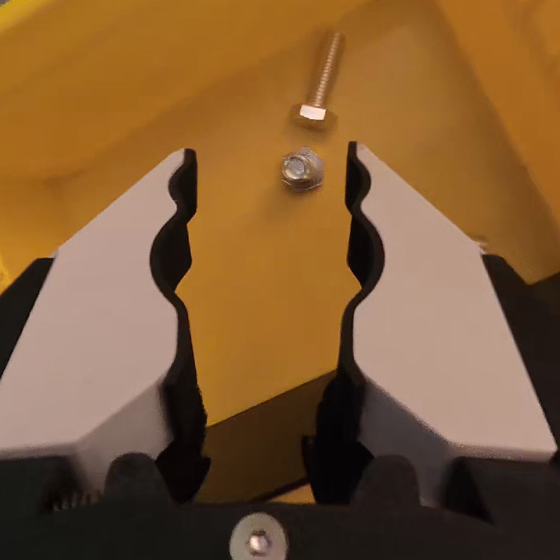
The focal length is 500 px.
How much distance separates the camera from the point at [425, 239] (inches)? About 3.8 inches from the camera.
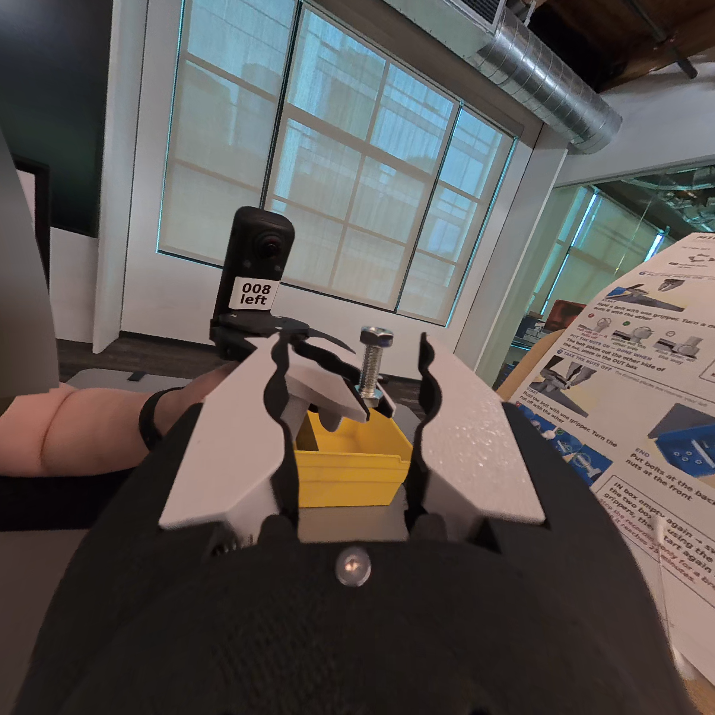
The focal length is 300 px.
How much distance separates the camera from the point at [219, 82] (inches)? About 87.9 inches from the camera.
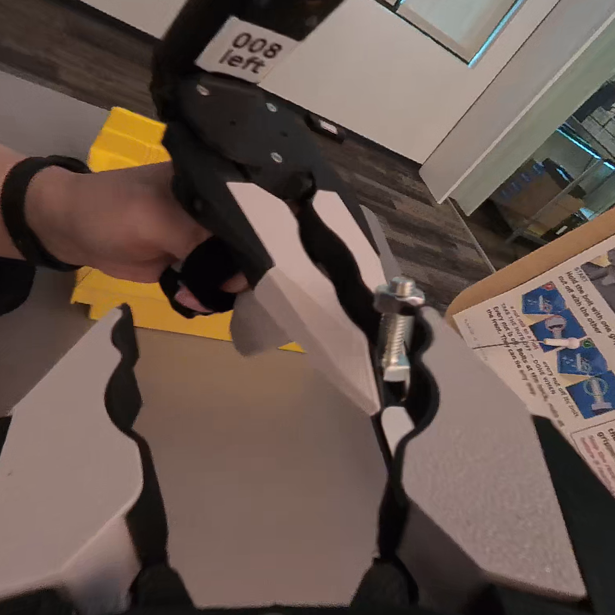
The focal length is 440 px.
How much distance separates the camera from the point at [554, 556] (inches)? About 2.5 inches from the camera.
